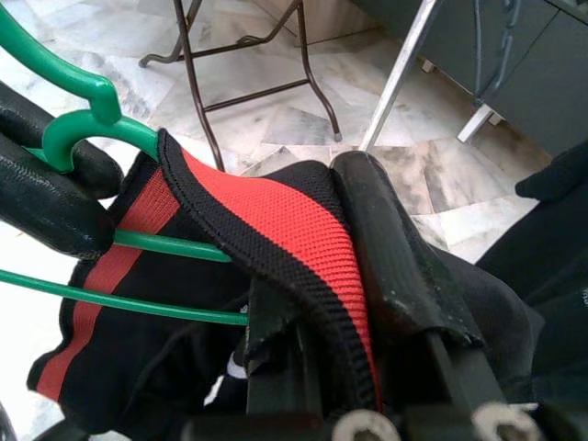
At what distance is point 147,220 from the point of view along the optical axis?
0.108 m

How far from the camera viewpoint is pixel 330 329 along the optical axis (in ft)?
0.209

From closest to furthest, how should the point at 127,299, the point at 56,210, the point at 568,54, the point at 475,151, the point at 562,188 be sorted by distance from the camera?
the point at 56,210, the point at 127,299, the point at 562,188, the point at 568,54, the point at 475,151

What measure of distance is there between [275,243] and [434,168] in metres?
1.364

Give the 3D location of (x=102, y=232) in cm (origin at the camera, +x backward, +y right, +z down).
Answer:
(-10.1, -5.2, 0.5)

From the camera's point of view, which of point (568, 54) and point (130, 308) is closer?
point (130, 308)

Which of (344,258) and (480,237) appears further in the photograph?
(480,237)

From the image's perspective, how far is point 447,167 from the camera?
1.337 m

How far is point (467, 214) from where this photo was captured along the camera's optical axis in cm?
122.0

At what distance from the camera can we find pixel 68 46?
1319mm

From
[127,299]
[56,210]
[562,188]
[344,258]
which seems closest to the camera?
[344,258]

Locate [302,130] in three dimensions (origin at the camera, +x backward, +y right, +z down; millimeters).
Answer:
(-1281, 27, -292)

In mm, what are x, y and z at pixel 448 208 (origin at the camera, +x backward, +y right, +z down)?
(-1220, 505, -23)

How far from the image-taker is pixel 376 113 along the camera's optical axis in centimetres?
73.6

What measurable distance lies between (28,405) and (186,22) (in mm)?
944

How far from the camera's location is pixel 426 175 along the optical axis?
1292 millimetres

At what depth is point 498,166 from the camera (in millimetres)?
1388

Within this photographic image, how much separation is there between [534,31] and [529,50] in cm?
5.0

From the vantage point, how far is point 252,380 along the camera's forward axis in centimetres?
6.8

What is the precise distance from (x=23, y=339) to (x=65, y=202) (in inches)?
35.07

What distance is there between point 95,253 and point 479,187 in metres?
1.394

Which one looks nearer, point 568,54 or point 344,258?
point 344,258
